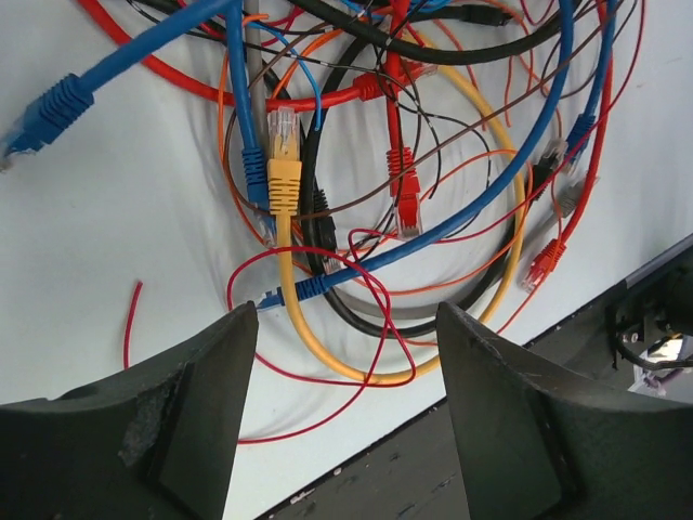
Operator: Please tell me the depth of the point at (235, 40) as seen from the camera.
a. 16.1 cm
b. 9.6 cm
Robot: a
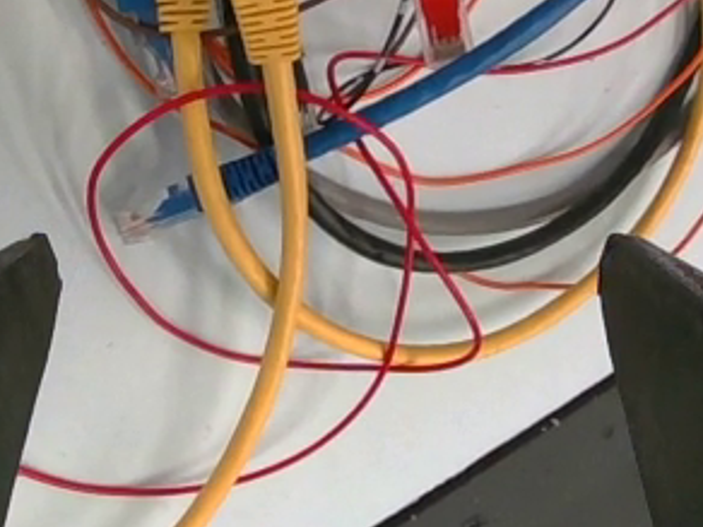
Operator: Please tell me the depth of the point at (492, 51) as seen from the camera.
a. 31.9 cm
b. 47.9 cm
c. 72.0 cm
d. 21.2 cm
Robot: d
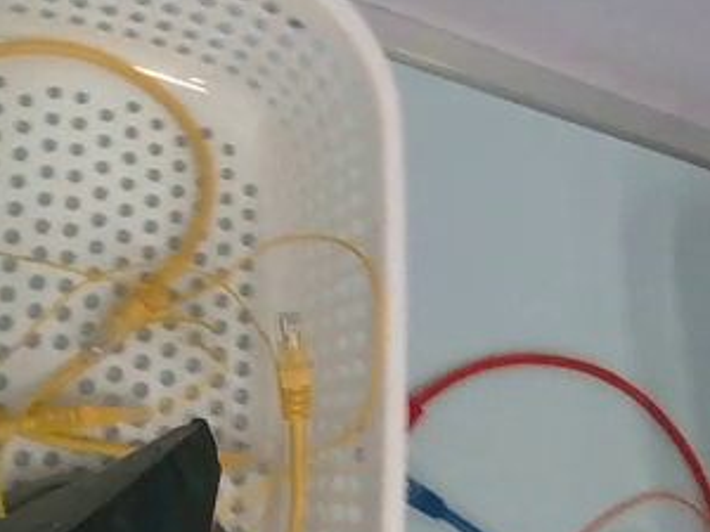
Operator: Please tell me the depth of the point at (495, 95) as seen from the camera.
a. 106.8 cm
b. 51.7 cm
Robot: b
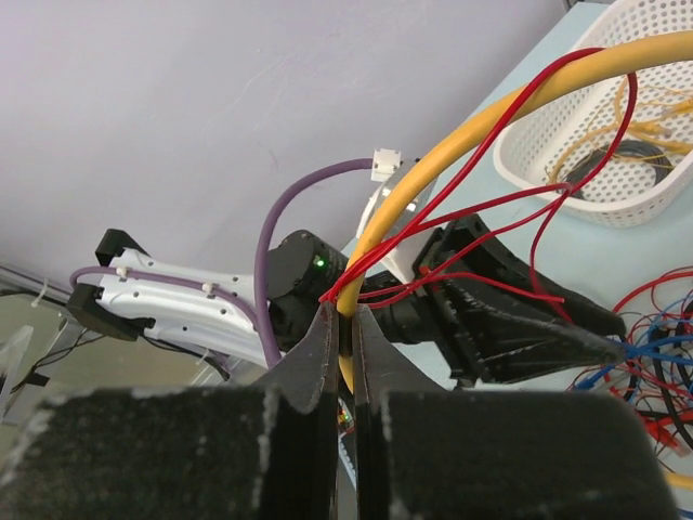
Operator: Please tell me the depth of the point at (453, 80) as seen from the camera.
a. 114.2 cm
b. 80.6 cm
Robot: b
